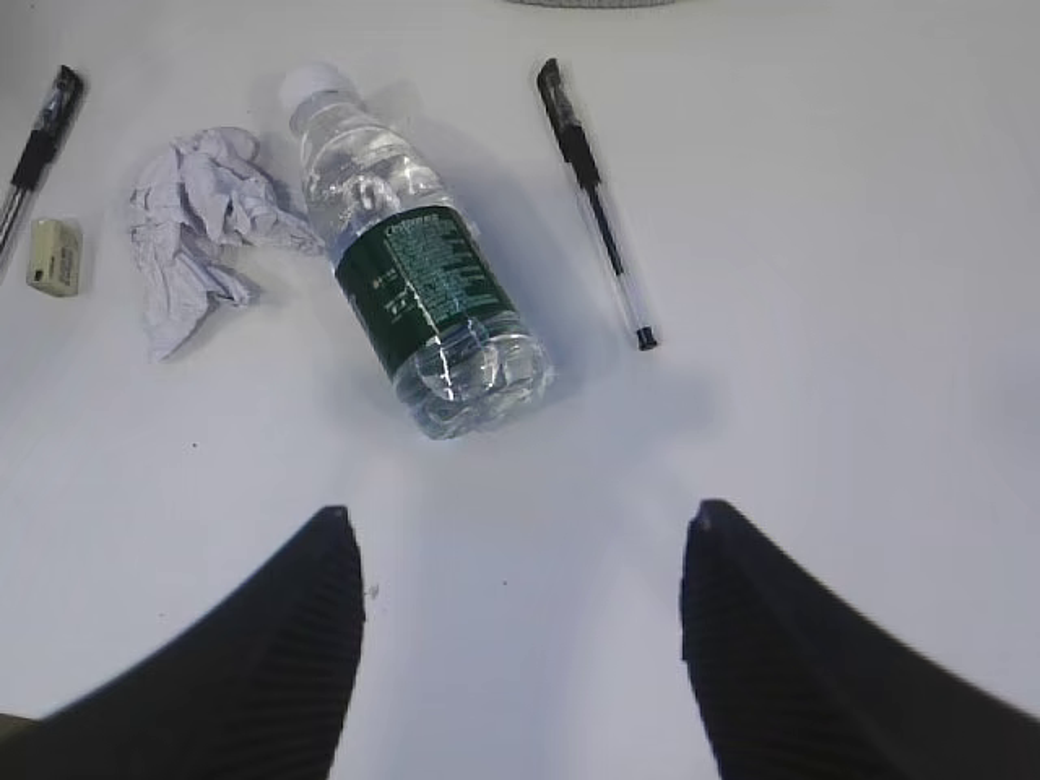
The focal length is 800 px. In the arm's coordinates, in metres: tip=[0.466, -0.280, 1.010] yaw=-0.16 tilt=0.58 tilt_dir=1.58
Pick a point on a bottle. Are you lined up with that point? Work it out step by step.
Bottle: at (415, 262)
Spot straight below the gripper: (563, 494)
Gap right in the picture ~ -0.055 m
Gap up in the picture ~ 0.091 m
Picture right, in the arm's axes = (cos(yaw), sin(yaw)) = (cos(-0.16), sin(-0.16)) = (0.987, -0.159)
Picture up, in the arm's axes = (-sin(yaw), cos(yaw)) = (0.159, 0.987)
Move = gap right * picture right + gap up * picture up = -0.055 * (0.987, -0.159) + 0.091 * (0.159, 0.987) = (-0.040, 0.099) m
Target = tip + move = (0.466, -0.280) + (-0.040, 0.099) = (0.426, -0.181) m
Length of the move = sqrt((-0.040)**2 + 0.099**2) = 0.107 m
Lined up (within 0.02 m)? 0.107 >= 0.02, so no
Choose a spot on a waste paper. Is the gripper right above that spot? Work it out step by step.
Waste paper: at (197, 236)
Spot straight below the gripper: (563, 494)
Gap right in the picture ~ -0.165 m
Gap up in the picture ~ 0.118 m
Picture right, in the arm's axes = (cos(yaw), sin(yaw)) = (cos(-0.16), sin(-0.16)) = (0.987, -0.159)
Picture up, in the arm's axes = (-sin(yaw), cos(yaw)) = (0.159, 0.987)
Move = gap right * picture right + gap up * picture up = -0.165 * (0.987, -0.159) + 0.118 * (0.159, 0.987) = (-0.144, 0.143) m
Target = tip + move = (0.466, -0.280) + (-0.144, 0.143) = (0.322, -0.137) m
Length of the move = sqrt((-0.144)**2 + 0.143**2) = 0.203 m
Lined up (within 0.02 m)? 0.203 >= 0.02, so no
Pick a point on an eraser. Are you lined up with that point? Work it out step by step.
Eraser: at (52, 254)
Spot straight below the gripper: (563, 494)
Gap right in the picture ~ -0.235 m
Gap up in the picture ~ 0.113 m
Picture right, in the arm's axes = (cos(yaw), sin(yaw)) = (cos(-0.16), sin(-0.16)) = (0.987, -0.159)
Picture up, in the arm's axes = (-sin(yaw), cos(yaw)) = (0.159, 0.987)
Move = gap right * picture right + gap up * picture up = -0.235 * (0.987, -0.159) + 0.113 * (0.159, 0.987) = (-0.214, 0.149) m
Target = tip + move = (0.466, -0.280) + (-0.214, 0.149) = (0.252, -0.131) m
Length of the move = sqrt((-0.214)**2 + 0.149**2) = 0.261 m
Lined up (within 0.02 m)? 0.261 >= 0.02, so no
